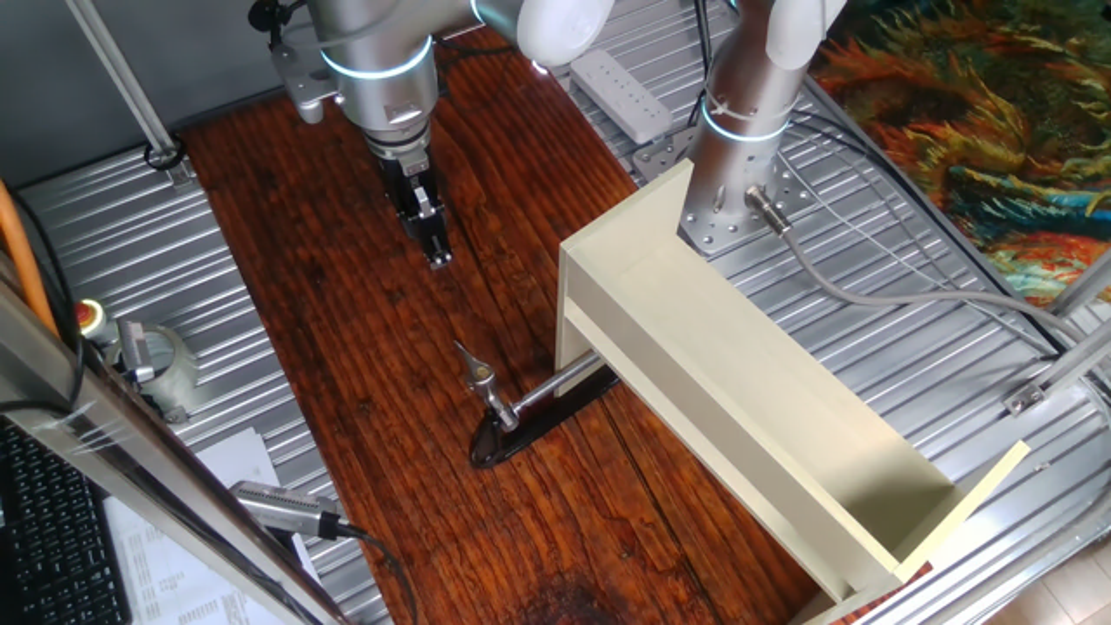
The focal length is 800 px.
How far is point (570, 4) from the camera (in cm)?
64.1
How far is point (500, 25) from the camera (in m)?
0.67
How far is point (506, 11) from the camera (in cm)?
65.5
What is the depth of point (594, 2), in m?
0.66
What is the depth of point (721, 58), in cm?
104.6
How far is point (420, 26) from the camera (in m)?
0.70
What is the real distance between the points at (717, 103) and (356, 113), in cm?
53.4
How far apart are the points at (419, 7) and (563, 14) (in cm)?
12.6
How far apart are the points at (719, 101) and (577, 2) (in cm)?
48.4
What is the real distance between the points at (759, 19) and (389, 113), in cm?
46.7
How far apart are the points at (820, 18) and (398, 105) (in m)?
0.52
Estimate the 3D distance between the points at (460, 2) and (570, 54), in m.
0.10
